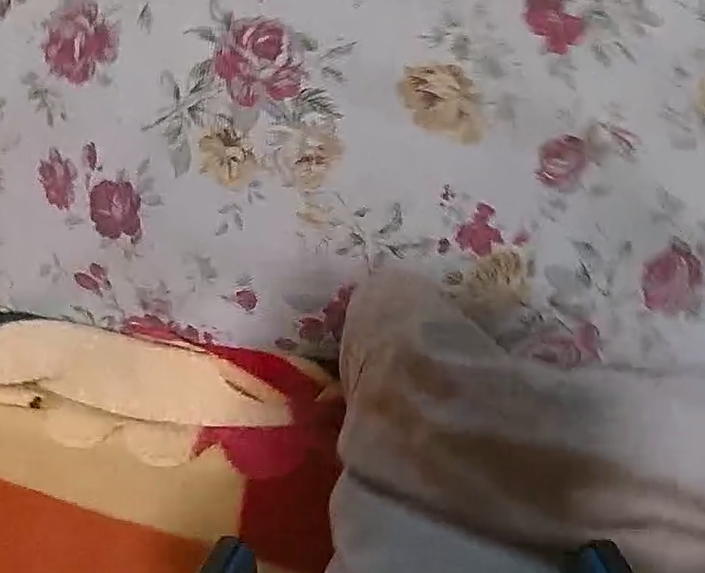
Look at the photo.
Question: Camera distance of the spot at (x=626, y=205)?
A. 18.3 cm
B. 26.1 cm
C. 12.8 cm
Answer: A. 18.3 cm

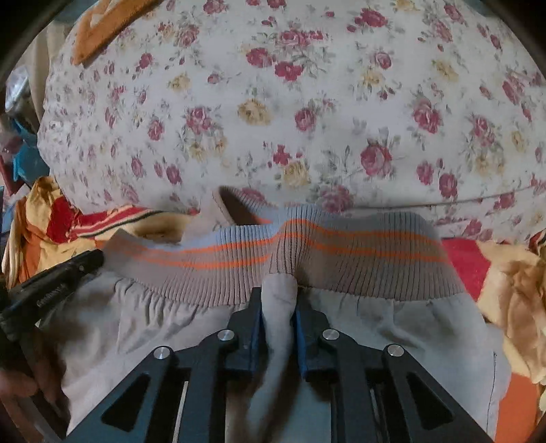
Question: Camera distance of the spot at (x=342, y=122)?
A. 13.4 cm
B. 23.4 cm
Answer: A. 13.4 cm

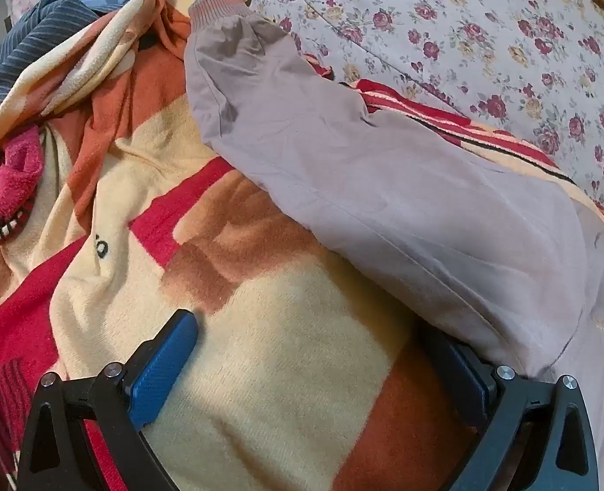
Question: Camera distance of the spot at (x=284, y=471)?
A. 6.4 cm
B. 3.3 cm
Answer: A. 6.4 cm

